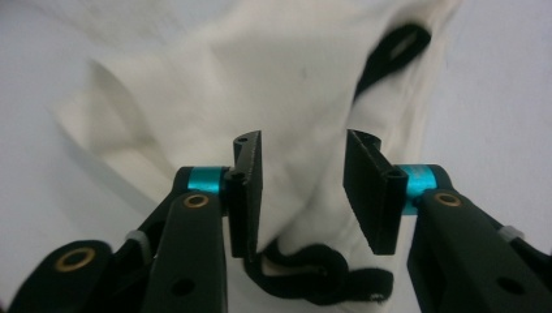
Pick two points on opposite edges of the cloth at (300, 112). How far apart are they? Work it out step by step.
Physical size: about 21.3 cm
Edges: (91, 71), (421, 137)
Size in pixels = sqrt((421 - 91)^2 + (137 - 71)^2) = 337 px
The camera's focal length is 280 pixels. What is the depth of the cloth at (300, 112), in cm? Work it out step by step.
Depth = focal length * physical size / size in pixels = 280 * 21.3 / 337 = 17.7 cm
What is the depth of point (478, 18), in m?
0.20
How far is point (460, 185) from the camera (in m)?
0.14
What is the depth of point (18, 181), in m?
0.15
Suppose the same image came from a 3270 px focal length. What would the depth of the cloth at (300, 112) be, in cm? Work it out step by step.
Depth = focal length * physical size / size in pixels = 3270 * 21.3 / 337 = 206.7 cm
